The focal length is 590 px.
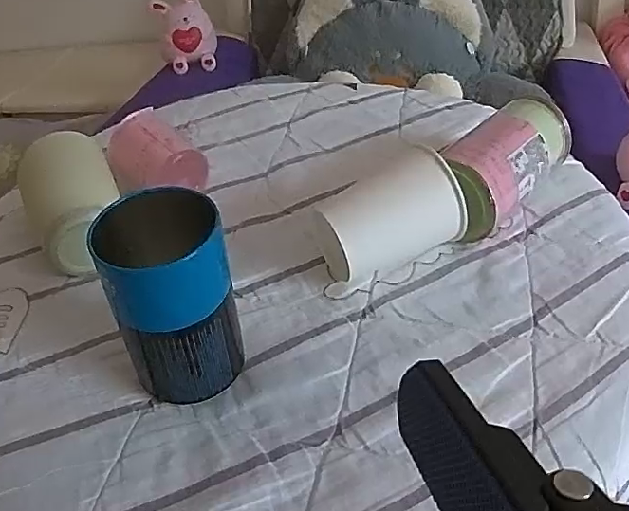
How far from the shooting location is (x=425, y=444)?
0.354ft

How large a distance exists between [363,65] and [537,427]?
0.85 metres

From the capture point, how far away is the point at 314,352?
1.132 feet

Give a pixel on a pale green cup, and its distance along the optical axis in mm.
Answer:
(64,187), 390 mm

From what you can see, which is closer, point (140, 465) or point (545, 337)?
point (140, 465)

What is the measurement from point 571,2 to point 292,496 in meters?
1.12

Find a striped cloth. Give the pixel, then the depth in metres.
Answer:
(296, 462), 0.285 metres

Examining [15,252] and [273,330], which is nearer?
[273,330]

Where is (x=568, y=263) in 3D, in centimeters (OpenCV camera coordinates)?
(18.1, 0.8, 38.7)

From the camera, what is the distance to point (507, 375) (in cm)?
31.8

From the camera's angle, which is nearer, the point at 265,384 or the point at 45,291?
the point at 265,384

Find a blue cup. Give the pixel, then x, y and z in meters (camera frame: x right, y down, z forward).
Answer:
[170,297], at (-0.066, 0.020, 0.266)

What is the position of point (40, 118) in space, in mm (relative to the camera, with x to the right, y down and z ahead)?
(-664, -334, 1293)

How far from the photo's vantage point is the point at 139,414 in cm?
31.2

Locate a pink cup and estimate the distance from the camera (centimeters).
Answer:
(155, 154), 43.9 centimeters

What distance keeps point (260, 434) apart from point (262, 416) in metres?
0.01

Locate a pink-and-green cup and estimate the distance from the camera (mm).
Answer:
[514,151], 396 mm

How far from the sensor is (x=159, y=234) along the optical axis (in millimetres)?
298

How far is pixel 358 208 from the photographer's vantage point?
0.37m

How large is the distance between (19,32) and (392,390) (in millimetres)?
1786

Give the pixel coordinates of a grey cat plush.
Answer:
[380,27]

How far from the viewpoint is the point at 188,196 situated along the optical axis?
286 mm

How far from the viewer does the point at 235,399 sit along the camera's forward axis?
32.0 centimetres
